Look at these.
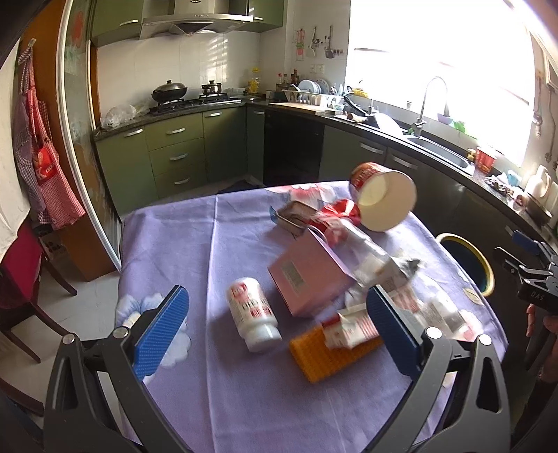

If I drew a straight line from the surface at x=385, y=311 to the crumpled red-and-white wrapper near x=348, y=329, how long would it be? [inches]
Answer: 4.7 in
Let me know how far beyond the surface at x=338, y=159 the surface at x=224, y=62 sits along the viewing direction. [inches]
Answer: 21.6 in
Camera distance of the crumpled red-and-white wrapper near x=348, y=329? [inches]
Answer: 7.3 in
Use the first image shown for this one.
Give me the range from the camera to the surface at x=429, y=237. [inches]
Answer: 15.4 in
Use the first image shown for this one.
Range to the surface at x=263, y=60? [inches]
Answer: 70.5 in
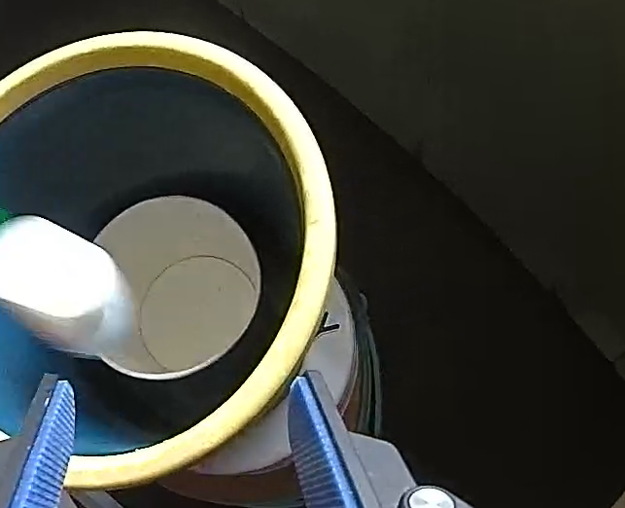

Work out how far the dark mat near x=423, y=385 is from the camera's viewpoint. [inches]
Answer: 33.4 in
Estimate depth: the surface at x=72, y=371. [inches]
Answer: 14.0 in
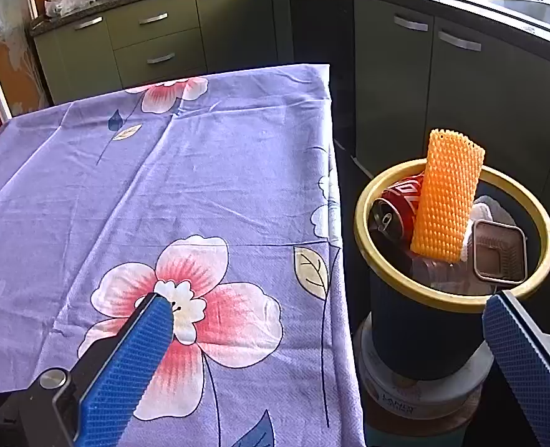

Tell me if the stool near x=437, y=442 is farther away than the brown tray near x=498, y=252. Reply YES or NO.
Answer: YES
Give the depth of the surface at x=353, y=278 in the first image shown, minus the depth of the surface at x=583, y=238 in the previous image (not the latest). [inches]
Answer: -16.2 in
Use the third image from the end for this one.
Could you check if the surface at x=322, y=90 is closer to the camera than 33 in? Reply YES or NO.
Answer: NO
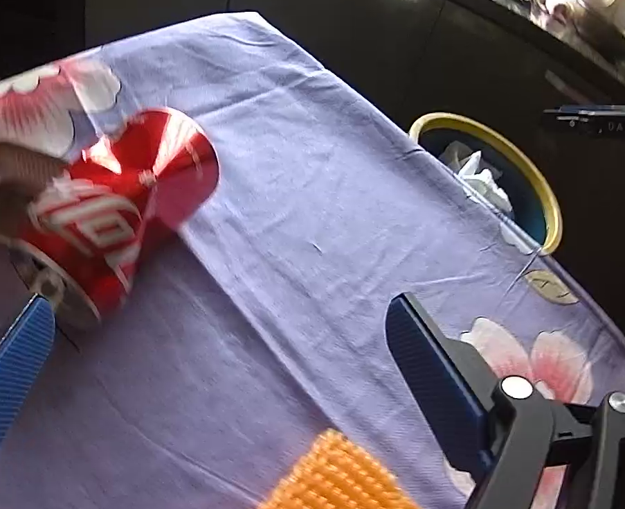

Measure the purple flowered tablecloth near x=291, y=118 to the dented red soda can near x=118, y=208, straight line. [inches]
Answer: 8.4 in
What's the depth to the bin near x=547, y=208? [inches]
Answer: 19.7 in
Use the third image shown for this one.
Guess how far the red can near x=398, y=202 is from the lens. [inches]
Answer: 16.0 in
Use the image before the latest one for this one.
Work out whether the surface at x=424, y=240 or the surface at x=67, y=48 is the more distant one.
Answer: the surface at x=67, y=48
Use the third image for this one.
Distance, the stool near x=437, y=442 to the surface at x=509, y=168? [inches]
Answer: 22.7 in
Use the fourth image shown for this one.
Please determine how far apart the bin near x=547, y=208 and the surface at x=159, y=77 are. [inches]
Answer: 19.2 in
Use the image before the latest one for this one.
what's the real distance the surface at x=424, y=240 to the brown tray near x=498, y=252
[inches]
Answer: 3.4 in
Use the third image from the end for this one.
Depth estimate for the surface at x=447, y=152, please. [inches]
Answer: 31.1 in
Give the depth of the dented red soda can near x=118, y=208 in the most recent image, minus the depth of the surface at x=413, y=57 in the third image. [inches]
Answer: -28.9 in
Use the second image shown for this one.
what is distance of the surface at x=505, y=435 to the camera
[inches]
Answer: 31.9 in
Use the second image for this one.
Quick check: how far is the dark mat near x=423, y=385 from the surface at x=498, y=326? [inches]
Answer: 5.5 in
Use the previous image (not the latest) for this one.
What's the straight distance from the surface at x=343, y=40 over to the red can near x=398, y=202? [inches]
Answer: 40.7 in
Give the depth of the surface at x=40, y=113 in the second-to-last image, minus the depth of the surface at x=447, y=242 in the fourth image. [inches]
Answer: 11.8 in
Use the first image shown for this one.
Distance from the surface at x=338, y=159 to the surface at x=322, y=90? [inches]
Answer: 33.4 in
